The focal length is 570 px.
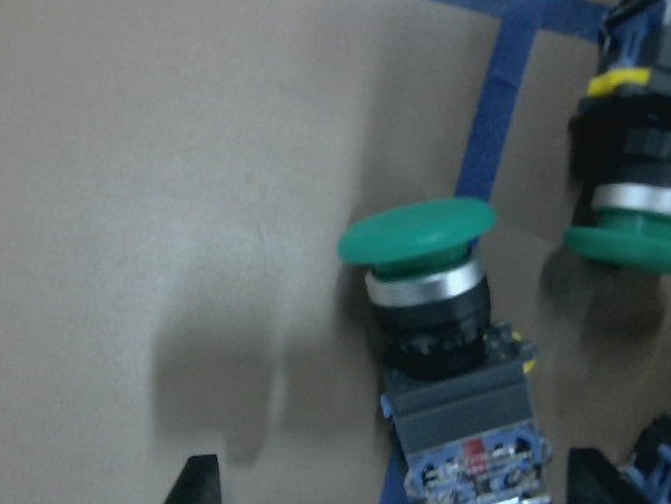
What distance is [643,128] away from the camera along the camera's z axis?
132mm

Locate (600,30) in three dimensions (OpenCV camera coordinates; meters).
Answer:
(0.071, -0.060, 0.153)

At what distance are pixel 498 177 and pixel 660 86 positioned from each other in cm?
4.4

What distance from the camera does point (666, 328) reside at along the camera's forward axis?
0.539ft

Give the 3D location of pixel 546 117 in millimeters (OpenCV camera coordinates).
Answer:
(58, -37, 156)

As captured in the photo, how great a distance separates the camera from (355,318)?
0.161 meters

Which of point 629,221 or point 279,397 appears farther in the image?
point 279,397

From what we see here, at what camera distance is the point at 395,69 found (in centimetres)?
15.3

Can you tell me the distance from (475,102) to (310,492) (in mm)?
121

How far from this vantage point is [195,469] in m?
0.136

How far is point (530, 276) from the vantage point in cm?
16.1

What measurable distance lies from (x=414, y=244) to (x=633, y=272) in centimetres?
7.9

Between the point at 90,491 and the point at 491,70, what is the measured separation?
163 mm

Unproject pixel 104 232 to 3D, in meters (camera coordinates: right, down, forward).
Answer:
(-0.062, -0.005, 0.155)

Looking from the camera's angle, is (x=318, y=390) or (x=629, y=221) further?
(x=318, y=390)

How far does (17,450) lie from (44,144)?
8.6 cm

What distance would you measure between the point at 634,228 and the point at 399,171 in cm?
6.0

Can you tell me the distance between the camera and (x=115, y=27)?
5.86 inches

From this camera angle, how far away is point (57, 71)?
15.0 cm

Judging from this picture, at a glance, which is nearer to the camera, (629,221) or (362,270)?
(629,221)

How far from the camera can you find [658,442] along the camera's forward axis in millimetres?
158
